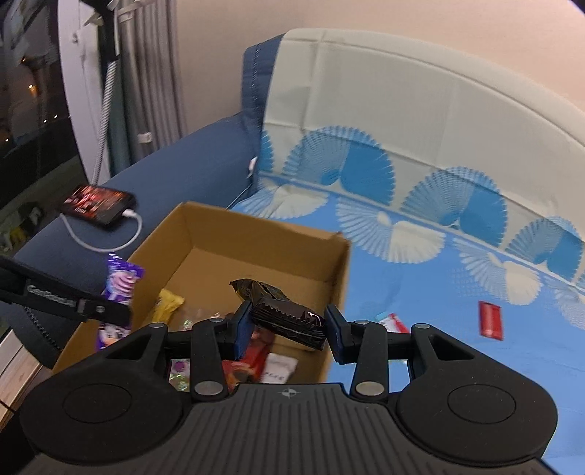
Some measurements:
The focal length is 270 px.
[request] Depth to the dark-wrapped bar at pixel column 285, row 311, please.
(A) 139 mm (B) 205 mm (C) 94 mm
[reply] (A)
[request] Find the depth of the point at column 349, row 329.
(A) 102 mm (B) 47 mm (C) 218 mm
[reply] (A)
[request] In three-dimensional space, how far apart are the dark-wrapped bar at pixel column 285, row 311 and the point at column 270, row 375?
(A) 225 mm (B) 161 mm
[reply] (A)
